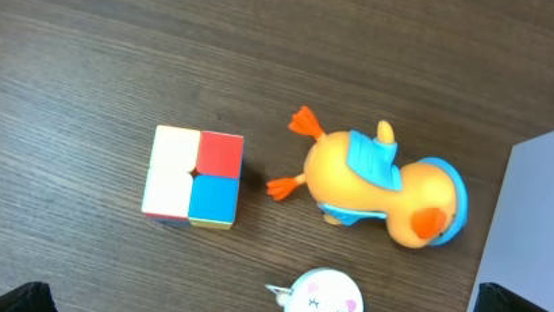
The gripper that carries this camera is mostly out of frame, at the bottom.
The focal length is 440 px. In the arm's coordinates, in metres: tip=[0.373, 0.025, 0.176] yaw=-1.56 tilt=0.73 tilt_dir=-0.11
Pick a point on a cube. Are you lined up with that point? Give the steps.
Cube: at (215, 189)
Going straight down, the gripper lands at: (230, 281)
Offset right in the image: about -0.011 m
Offset up in the image: about 0.049 m
Image right, in the arm's axes = (cos(yaw), sin(yaw)) = (cos(-1.56), sin(-1.56)) = (0.011, -1.000)
Image up, in the arm's axes = (-sin(yaw), cos(yaw)) = (1.000, 0.011)
Move = offset right * image right + offset up * image up = -0.011 * (0.011, -1.000) + 0.049 * (1.000, 0.011) = (0.049, 0.012) m
Target = tip + move = (0.373, 0.025) + (0.049, 0.012) = (0.422, 0.037) m
Length of the move = sqrt(0.049^2 + 0.012^2) = 0.050 m
Lined up (within 0.02 m)? 0.050 >= 0.02, so no
